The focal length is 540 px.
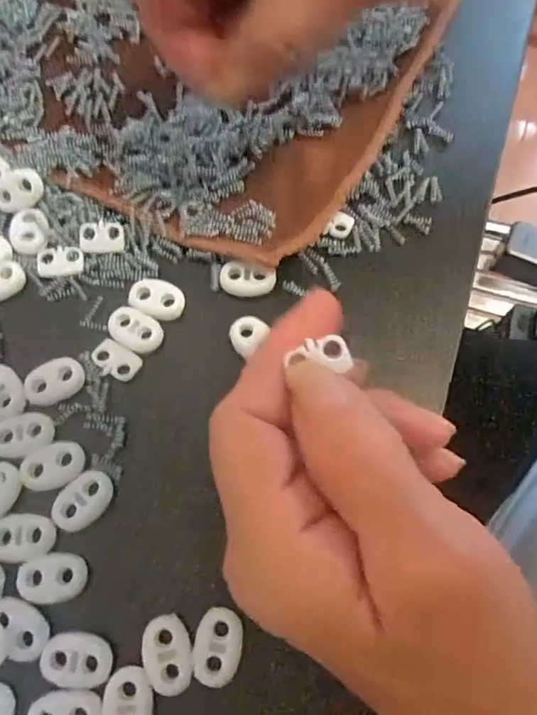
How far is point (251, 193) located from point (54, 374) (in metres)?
0.110

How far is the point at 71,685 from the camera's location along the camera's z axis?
16.9 centimetres

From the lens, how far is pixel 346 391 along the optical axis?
0.459 ft

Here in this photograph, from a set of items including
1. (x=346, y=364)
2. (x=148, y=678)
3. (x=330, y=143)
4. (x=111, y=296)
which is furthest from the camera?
(x=330, y=143)

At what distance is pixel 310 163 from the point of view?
0.238 metres

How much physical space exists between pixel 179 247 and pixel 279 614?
6.03 inches

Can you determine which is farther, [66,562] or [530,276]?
[530,276]

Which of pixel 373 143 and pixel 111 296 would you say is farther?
pixel 373 143

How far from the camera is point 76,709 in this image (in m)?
0.167

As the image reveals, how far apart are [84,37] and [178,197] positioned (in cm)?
10.8

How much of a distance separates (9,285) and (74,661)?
5.58 inches

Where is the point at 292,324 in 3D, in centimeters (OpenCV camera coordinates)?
(0.8, -1.1, 17.4)

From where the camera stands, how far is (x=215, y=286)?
0.727 feet

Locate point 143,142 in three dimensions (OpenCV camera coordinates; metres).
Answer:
(-0.055, -0.095, 0.238)

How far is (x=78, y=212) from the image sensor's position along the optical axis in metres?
0.228

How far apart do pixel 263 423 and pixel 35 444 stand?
101mm

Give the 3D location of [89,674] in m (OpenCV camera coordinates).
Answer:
(-0.057, 0.100, 0.171)

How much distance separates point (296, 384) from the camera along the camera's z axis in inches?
5.66

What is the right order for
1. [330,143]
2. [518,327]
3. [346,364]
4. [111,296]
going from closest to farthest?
[346,364], [111,296], [330,143], [518,327]

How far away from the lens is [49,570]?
18.1cm

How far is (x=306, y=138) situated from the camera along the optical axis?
24.1 cm

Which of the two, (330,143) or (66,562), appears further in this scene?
(330,143)

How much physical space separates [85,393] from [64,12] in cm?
19.8
